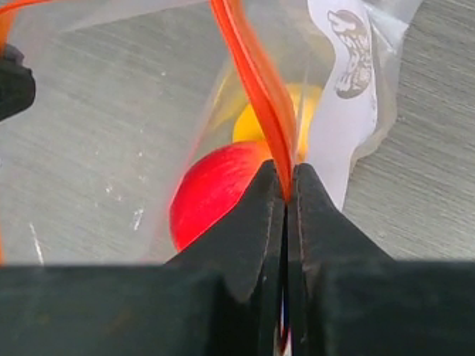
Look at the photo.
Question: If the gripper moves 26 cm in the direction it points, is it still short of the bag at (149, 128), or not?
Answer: No

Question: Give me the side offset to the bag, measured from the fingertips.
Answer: 10.5 cm left

